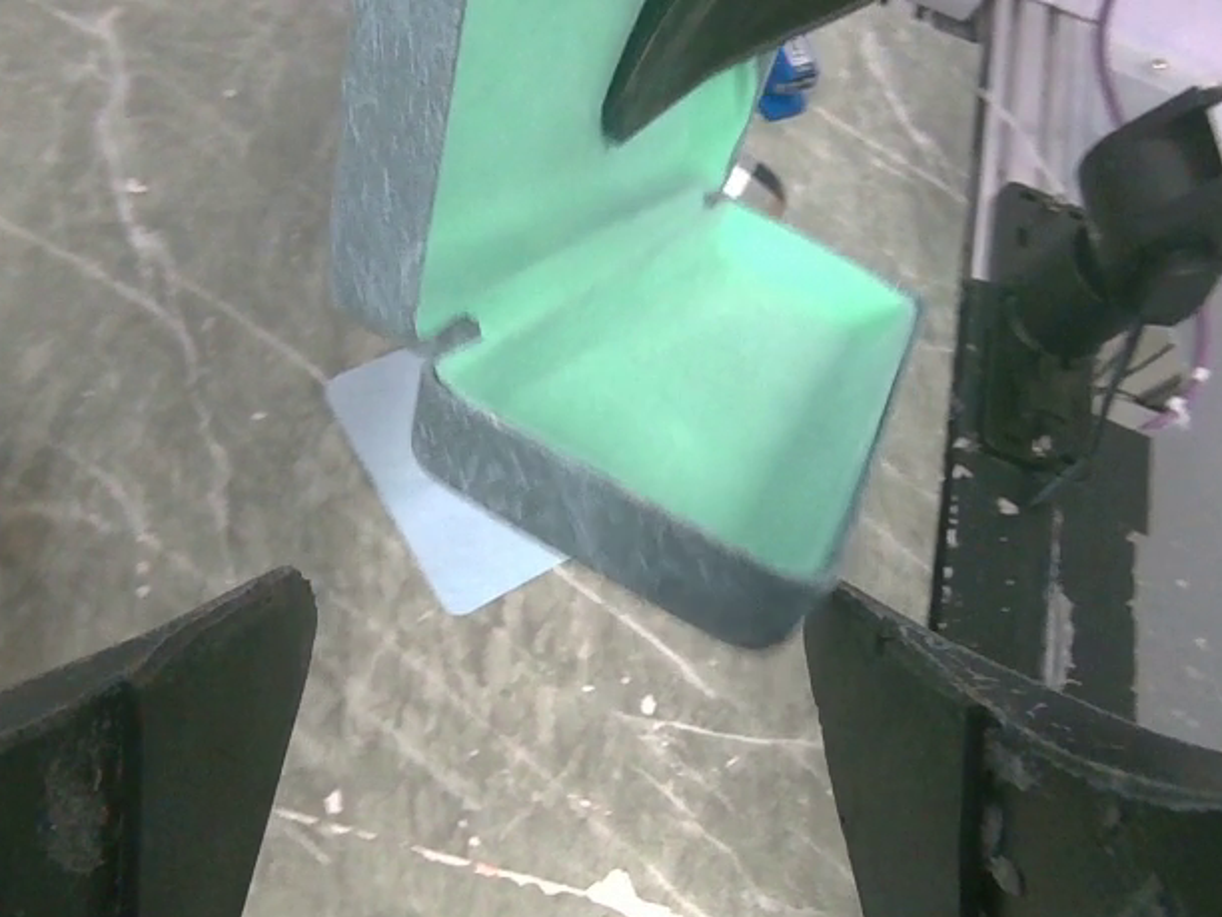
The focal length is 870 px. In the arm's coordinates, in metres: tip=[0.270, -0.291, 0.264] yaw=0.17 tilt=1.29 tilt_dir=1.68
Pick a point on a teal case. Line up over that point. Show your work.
Teal case: pixel (665, 348)
Where the gripper would land: (555, 586)
Error right in the picture ≈ 0.025 m
Error up in the picture ≈ 0.057 m
Picture right, in the arm's axes = (cos(yaw), sin(yaw)) = (cos(0.17), sin(0.17)) = (0.986, 0.169)
Picture up, in the arm's axes = (-sin(yaw), cos(yaw)) = (-0.169, 0.986)
Move = error right × picture right + error up × picture up = 0.025 × (0.986, 0.169) + 0.057 × (-0.169, 0.986) = (0.015, 0.060) m
Goal = tip + move = (0.270, -0.291) + (0.015, 0.060) = (0.285, -0.231) m
Length of the move = √(0.015² + 0.060²) = 0.062 m
Lined up to begin with (within 0.02 m)? 0.062 ≥ 0.02, so no
